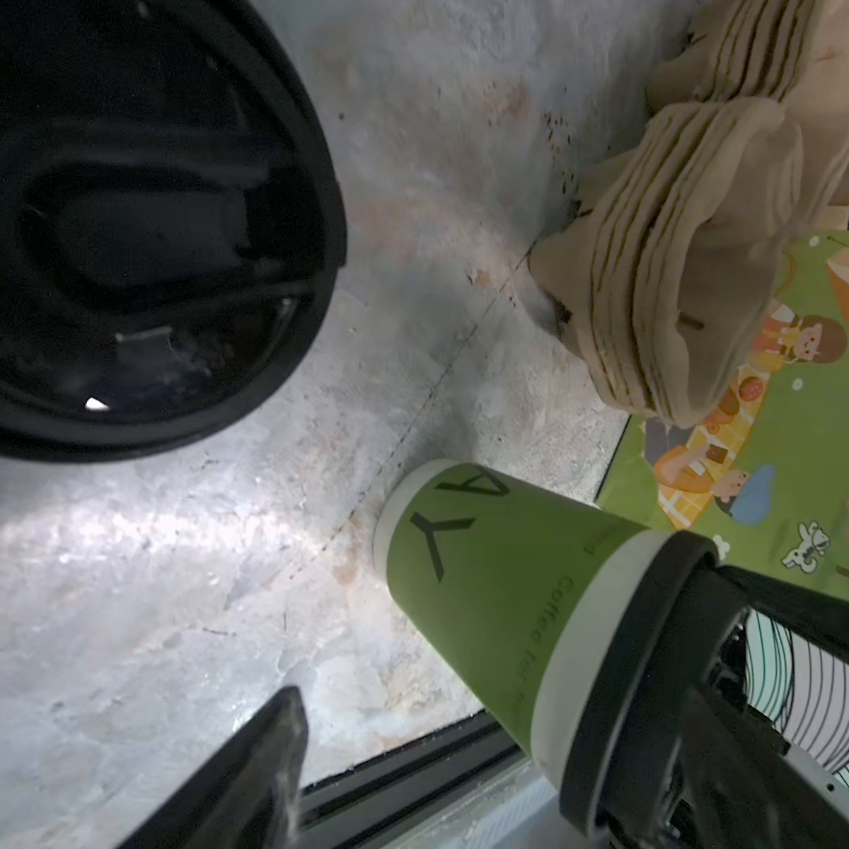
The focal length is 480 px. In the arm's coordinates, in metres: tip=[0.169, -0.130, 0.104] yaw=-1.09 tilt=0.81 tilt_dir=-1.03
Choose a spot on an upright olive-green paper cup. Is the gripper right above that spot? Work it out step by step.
Upright olive-green paper cup: at (489, 588)
Spot straight below the gripper: (270, 509)
Offset right in the picture ~ 0.040 m
Offset up in the picture ~ -0.019 m
Picture right, in the arm's axes = (cos(yaw), sin(yaw)) = (cos(-1.09), sin(-1.09)) = (0.462, -0.887)
Picture up, in the arm's axes = (-sin(yaw), cos(yaw)) = (0.887, 0.462)
Move = offset right * picture right + offset up * picture up = 0.040 * (0.462, -0.887) + (-0.019) * (0.887, 0.462) = (0.002, -0.044) m
Goal = tip + move = (0.169, -0.130) + (0.002, -0.044) = (0.171, -0.174) m
Length of the move = sqrt(0.002**2 + (-0.044)**2) = 0.044 m
Lined up (within 0.02 m)? 0.044 >= 0.02, so no
